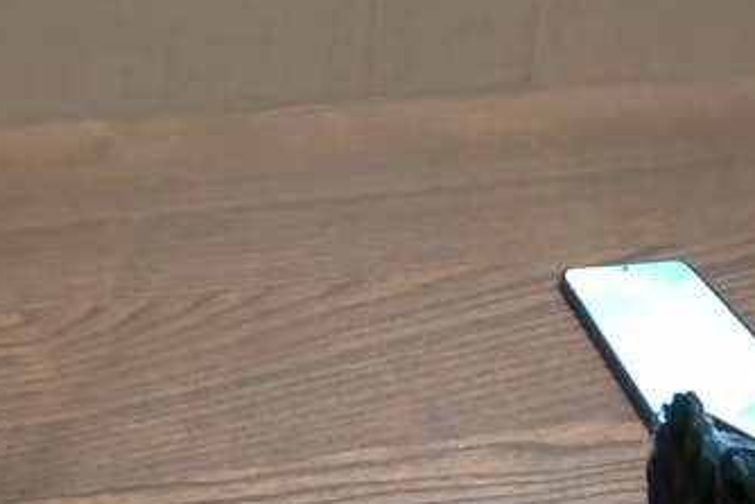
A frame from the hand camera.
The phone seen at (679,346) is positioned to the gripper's right.
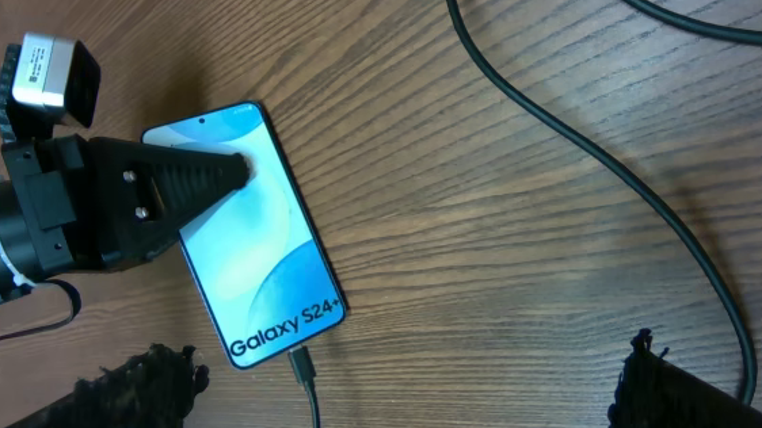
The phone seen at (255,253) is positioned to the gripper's left.
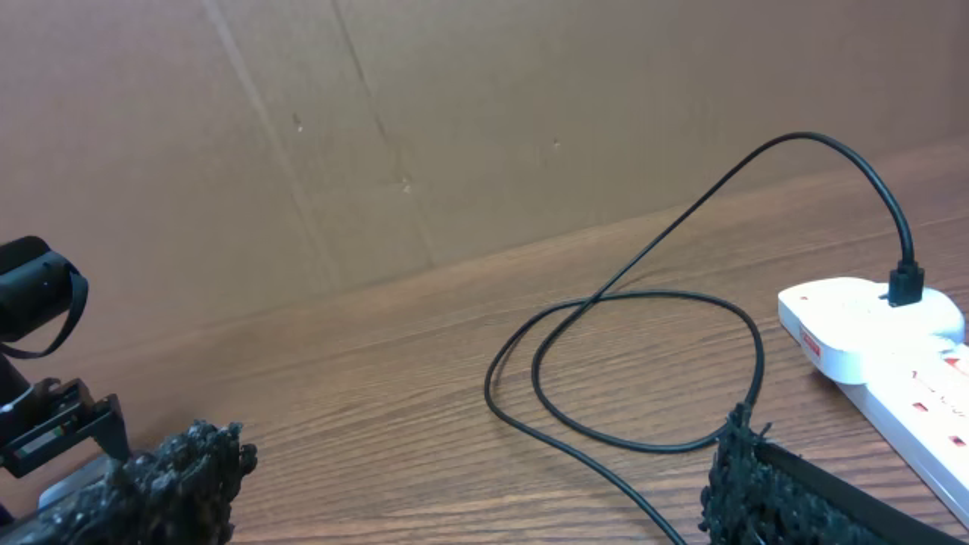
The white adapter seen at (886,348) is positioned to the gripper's right.
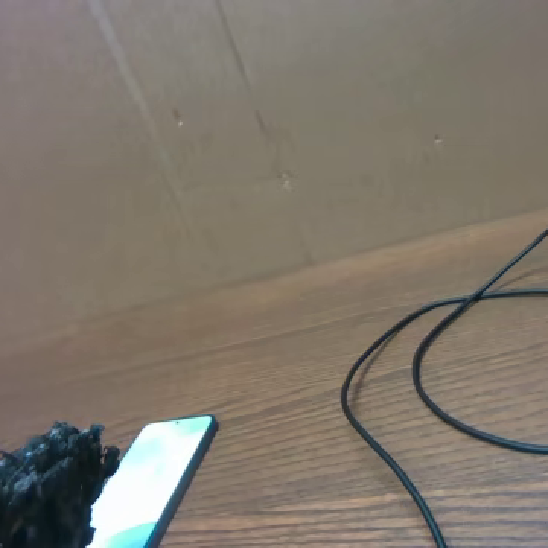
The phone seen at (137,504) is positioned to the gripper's left.
